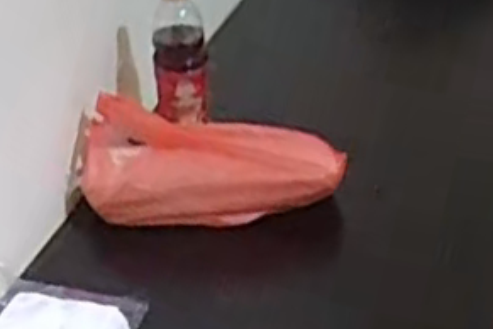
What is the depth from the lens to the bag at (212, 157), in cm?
96.3
